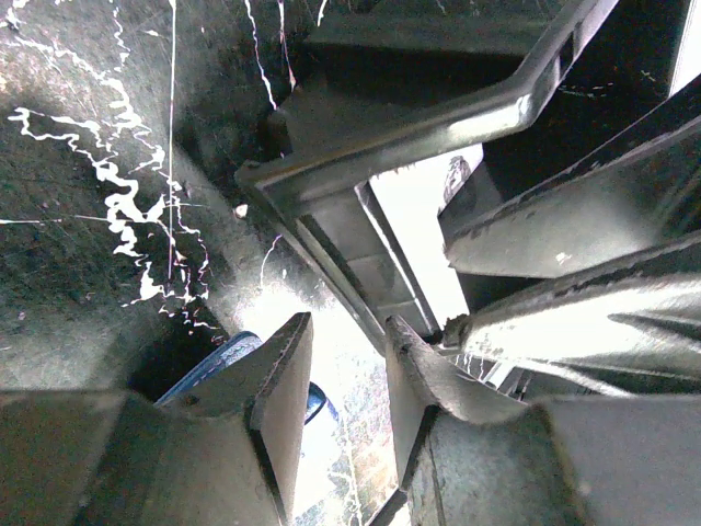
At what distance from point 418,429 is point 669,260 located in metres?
0.064

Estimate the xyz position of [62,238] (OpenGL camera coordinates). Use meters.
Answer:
(-0.070, 0.007, -0.102)

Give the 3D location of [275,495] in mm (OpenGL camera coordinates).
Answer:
(-18, -54, -101)

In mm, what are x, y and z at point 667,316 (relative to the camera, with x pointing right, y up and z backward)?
(71, -11, -95)

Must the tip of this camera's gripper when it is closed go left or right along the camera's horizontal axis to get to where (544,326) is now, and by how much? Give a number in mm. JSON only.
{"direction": "right", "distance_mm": 48}

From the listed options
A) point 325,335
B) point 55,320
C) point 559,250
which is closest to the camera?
point 55,320

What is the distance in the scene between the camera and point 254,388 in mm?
83

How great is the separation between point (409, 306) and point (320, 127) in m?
0.065

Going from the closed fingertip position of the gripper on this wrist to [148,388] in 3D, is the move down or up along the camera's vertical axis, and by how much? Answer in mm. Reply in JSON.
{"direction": "down", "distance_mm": 20}

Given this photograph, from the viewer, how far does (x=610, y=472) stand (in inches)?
1.27

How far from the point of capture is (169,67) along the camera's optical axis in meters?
0.106

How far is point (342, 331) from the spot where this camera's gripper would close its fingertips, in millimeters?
59

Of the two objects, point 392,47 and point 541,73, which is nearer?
point 541,73

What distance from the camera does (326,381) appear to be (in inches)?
8.38

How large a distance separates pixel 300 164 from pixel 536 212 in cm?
6.9

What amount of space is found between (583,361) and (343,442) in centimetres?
17.3

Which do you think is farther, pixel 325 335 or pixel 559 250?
pixel 325 335

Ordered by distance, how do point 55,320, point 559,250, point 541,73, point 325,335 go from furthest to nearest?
point 325,335 → point 559,250 → point 55,320 → point 541,73

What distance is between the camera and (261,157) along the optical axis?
136mm

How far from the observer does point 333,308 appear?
7.68 inches

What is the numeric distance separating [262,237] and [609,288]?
105mm

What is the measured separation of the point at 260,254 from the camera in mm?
151

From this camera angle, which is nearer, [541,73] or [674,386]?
[541,73]

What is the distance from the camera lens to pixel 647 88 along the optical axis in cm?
19.8

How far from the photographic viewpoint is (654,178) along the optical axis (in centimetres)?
11.2

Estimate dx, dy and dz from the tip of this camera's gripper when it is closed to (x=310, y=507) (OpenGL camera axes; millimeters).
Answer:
(-23, -123, -100)
